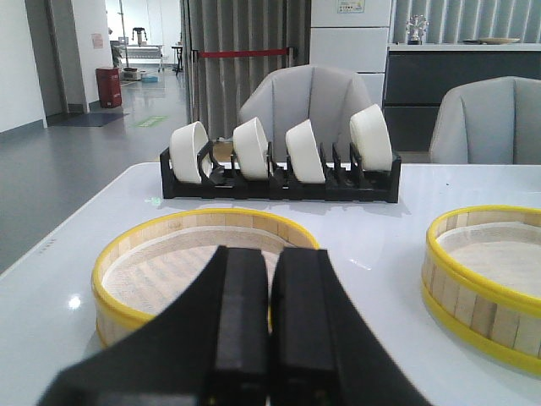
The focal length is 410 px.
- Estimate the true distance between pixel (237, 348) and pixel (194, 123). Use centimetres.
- The distance of pixel (237, 348) from pixel (194, 123) is about 67.8cm.
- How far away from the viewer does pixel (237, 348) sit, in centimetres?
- Pixel (237, 348) lies at roughly 7.5cm from the camera.
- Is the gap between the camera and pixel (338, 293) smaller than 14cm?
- Yes.
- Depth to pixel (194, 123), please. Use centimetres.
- The camera sees pixel (194, 123) at a depth of 72.7cm.
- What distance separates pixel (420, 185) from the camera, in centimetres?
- Looking through the camera, pixel (420, 185) is about 77.5cm away.
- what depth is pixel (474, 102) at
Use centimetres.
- Measured from the camera, pixel (474, 102) is 104.9cm away.
